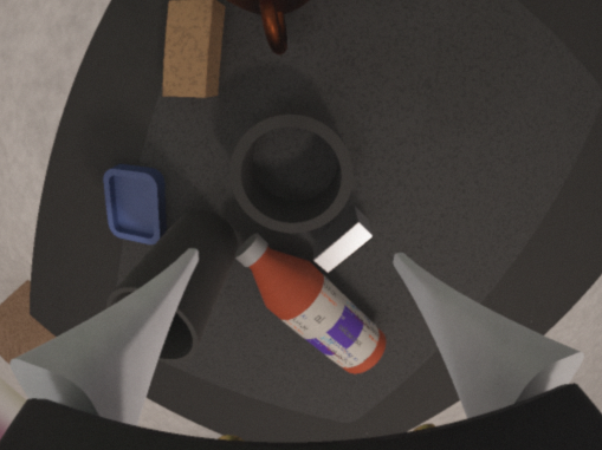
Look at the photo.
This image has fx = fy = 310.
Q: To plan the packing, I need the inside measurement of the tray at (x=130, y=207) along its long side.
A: ~65 mm.
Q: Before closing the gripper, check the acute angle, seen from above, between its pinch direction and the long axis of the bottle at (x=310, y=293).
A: ~45°.
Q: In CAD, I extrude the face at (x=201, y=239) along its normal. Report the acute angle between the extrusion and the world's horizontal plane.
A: ~1°.
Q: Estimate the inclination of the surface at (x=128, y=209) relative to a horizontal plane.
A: ~0°.
